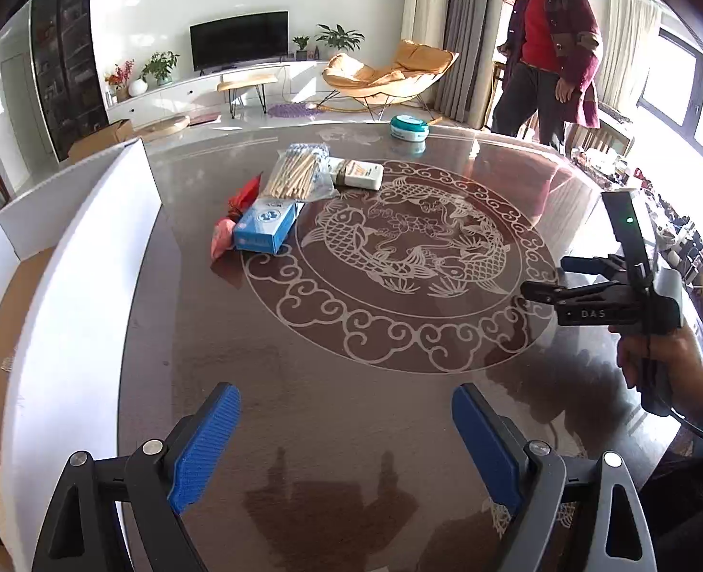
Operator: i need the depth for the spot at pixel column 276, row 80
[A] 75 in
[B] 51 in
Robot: A
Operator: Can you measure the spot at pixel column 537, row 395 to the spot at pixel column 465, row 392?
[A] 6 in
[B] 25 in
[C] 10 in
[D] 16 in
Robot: A
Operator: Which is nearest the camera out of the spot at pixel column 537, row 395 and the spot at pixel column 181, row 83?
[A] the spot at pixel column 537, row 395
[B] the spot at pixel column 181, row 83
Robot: A
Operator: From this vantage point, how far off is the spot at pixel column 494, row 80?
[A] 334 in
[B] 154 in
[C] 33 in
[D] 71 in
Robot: D
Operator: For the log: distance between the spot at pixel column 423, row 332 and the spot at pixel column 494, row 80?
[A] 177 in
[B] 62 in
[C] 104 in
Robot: C
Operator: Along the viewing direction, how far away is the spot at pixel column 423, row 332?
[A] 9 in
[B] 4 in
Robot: A
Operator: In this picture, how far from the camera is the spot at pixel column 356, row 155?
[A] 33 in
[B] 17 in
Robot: B
